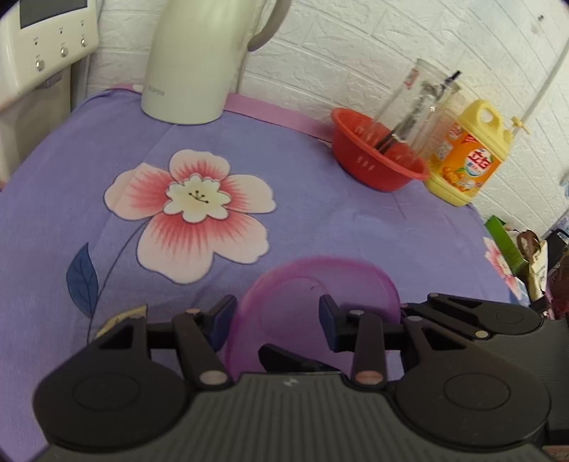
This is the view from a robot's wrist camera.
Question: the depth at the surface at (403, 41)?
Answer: 352 millimetres

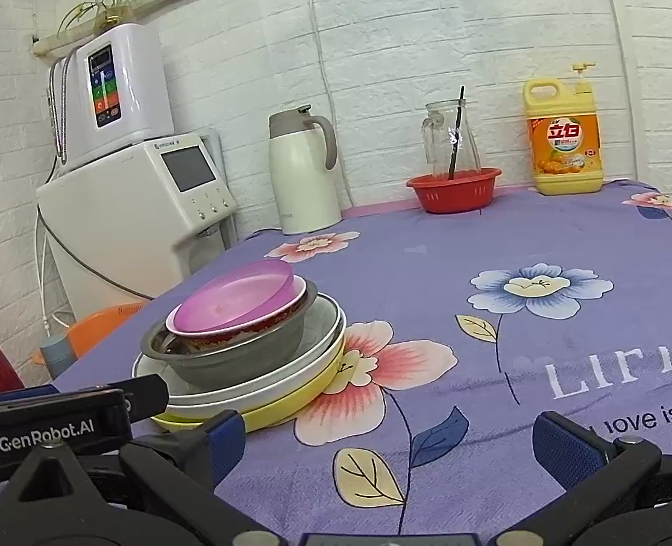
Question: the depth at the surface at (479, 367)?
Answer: 295 millimetres

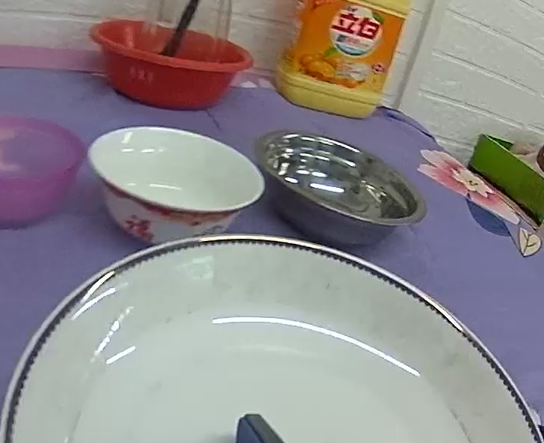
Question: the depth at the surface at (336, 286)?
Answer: 195 millimetres

